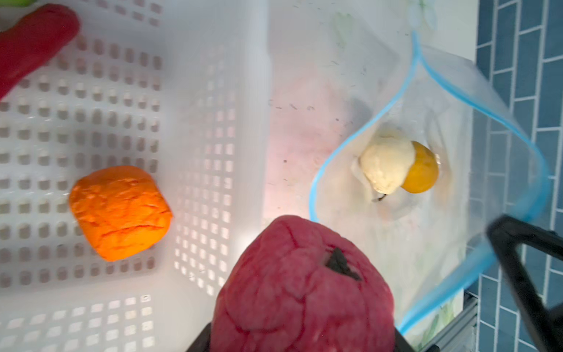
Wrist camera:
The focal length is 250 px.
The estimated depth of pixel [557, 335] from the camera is 12 centimetres.
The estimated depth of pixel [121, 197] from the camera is 16 centimetres.
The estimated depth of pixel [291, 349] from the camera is 6 centimetres.
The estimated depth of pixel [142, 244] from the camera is 17 centimetres.
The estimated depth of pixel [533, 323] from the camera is 12 centimetres.
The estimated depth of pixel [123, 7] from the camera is 19 centimetres.
